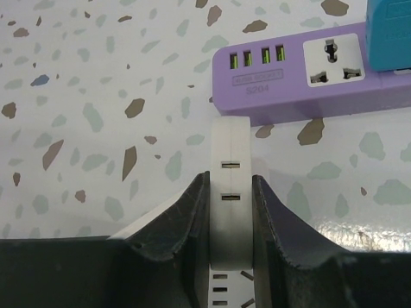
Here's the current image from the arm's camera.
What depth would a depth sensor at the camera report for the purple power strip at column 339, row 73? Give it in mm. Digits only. 196
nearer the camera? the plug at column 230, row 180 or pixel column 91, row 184 plug at column 230, row 180
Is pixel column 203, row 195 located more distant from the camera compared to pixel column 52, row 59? No
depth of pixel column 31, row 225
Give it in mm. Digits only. 273
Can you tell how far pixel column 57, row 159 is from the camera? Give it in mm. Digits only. 285
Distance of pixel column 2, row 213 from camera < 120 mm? No
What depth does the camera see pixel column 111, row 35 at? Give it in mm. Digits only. 311
